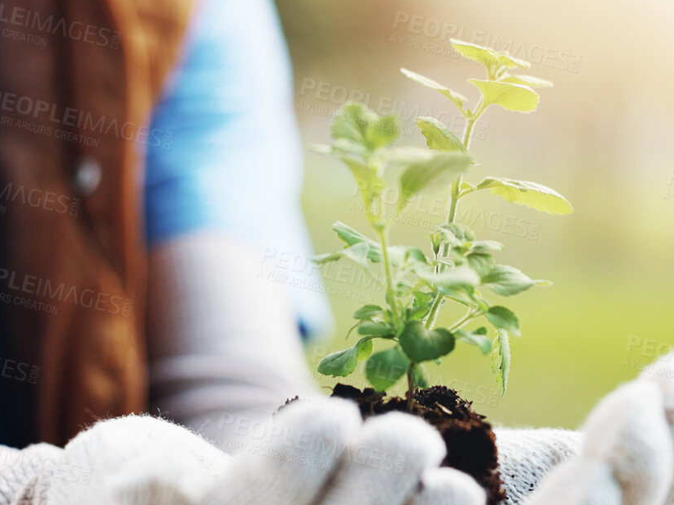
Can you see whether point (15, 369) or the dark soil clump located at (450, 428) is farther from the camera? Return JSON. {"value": "point (15, 369)"}
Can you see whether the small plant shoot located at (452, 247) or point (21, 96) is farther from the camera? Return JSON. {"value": "point (21, 96)"}
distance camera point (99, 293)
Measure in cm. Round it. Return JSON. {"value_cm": 63}
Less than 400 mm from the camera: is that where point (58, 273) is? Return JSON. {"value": false}
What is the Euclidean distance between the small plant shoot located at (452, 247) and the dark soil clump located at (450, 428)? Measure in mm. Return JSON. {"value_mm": 68}
